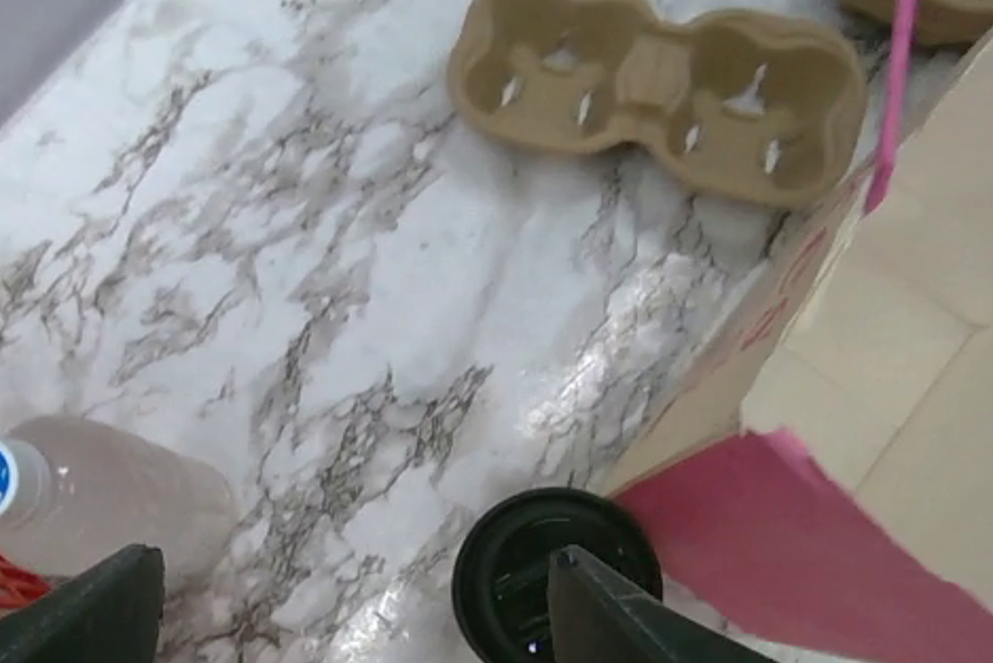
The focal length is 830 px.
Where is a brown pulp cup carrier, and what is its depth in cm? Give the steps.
Pixel: (744, 98)
Edge pixels: (460, 35), (857, 129)
Size in pixels = sqrt((857 - 460)**2 + (129 - 35)**2) = 408 px
True size ~ 21.4 cm
Distance from the camera = focal length * true size / size in pixels = 830 * 21.4 / 408 = 43.5 cm
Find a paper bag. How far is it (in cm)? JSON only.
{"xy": [860, 395], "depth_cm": 43.6}
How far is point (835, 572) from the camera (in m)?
0.25
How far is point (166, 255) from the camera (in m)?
0.49
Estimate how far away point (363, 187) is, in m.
0.49
